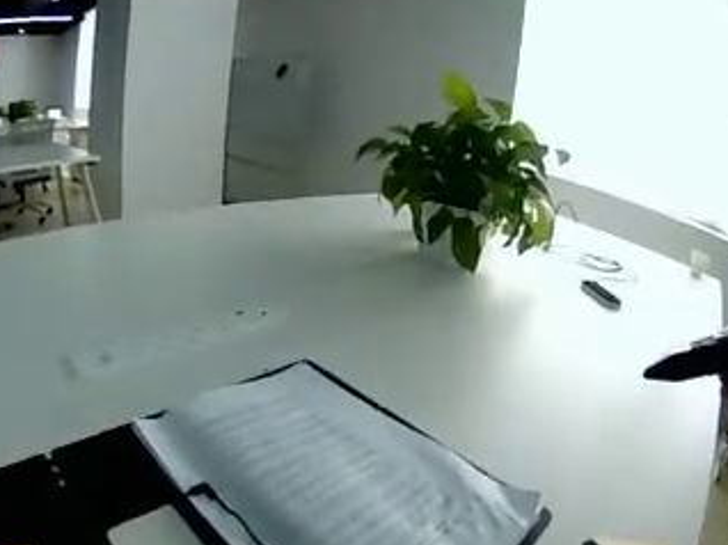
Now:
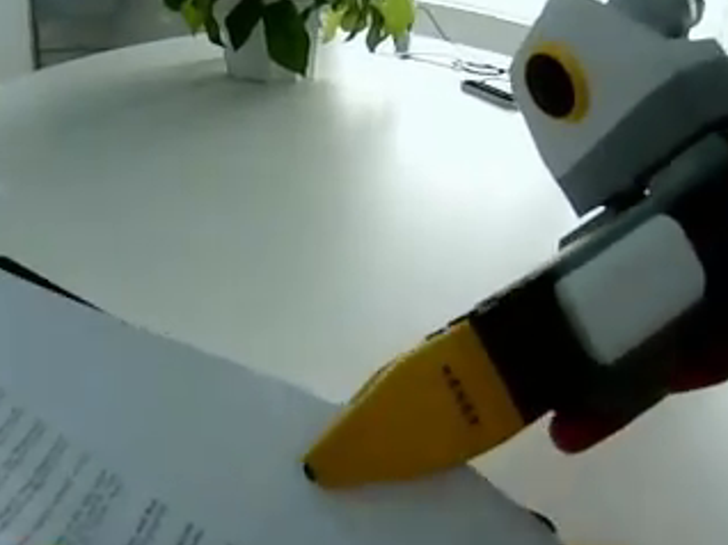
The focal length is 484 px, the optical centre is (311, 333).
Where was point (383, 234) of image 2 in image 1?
[507, 391]
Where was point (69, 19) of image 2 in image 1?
[259, 133]
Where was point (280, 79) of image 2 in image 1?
[455, 268]
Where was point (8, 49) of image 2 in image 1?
[206, 151]
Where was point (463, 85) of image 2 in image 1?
[582, 285]
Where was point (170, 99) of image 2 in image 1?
[384, 272]
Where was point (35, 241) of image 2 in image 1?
[328, 357]
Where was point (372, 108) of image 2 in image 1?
[514, 304]
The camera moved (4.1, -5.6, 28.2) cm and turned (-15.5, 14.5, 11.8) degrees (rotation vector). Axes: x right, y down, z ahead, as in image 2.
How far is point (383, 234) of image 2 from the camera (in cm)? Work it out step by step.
In image 1: (507, 391)
Lens distortion: too large to triangulate
Depth by eye ≈ 28.6 cm
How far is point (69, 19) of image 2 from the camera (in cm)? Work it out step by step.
In image 1: (259, 133)
Lens distortion: too large to triangulate
Depth by eye ≈ 238.0 cm
